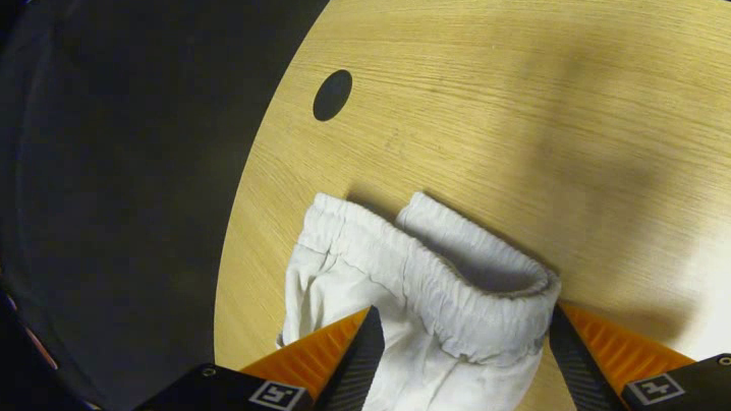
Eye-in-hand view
[request] Any idea how far the trousers near x=414, y=331 is from the gathered waistband near x=455, y=280?
[reply] 4.5 cm
[request] Tell me which of the gathered waistband near x=455, y=280 and the surface at x=300, y=359 is more distant from the lens.
[reply] the gathered waistband near x=455, y=280
[request] I need to know: is the trousers near x=414, y=331 over 7.6 cm from the camera? Write 1 for yes and 0 for no.
[reply] 1
[request] Distance of the worktop near x=618, y=107 from the lens?
[reply] 12.3 cm
[request] From this vantage point, how far off is the surface at x=473, y=85?
[reply] 19.2 cm
[request] distance from camera to the surface at x=345, y=38?
[reply] 32.6 cm
